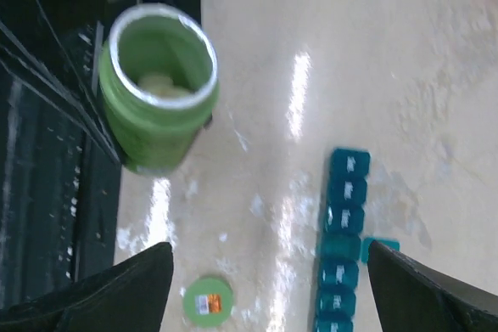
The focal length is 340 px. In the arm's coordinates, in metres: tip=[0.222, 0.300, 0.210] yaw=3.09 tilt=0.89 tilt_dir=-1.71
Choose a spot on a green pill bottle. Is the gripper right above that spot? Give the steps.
Green pill bottle: pixel (156, 42)
Going straight down, the gripper lands at: (249, 228)
Offset right in the image ≈ -0.050 m
Offset up in the image ≈ 0.090 m
Image right, in the arm's axes = (cos(yaw), sin(yaw)) = (cos(3.09), sin(3.09)) = (-0.999, 0.052)
Image up, in the arm's axes = (-sin(yaw), cos(yaw)) = (-0.052, -0.999)
Move = offset right × image right + offset up × image up = -0.050 × (-0.999, 0.052) + 0.090 × (-0.052, -0.999) = (0.045, -0.093) m
New position = tip + move = (0.222, 0.300) + (0.045, -0.093) = (0.267, 0.207) m
Length of the move = √(0.045² + (-0.093)²) = 0.103 m
Lined up (within 0.02 m)? 0.103 ≥ 0.02, so no
